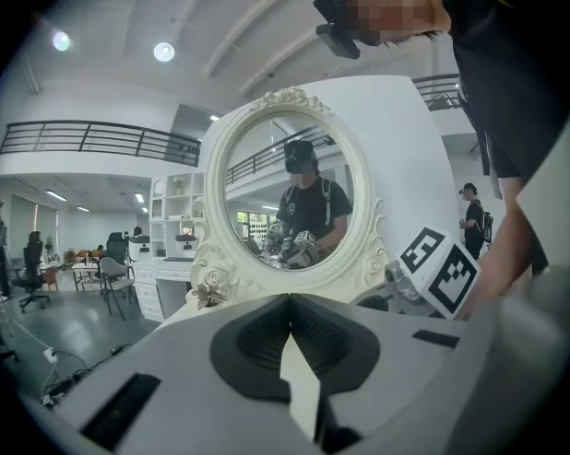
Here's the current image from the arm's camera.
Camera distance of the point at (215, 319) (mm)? 61mm.
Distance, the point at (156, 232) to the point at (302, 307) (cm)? 233.9cm.
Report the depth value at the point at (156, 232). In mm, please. 1553mm.
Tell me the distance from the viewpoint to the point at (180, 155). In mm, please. 2996mm.
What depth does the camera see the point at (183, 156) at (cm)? 306.2cm.
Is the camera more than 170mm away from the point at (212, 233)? Yes.
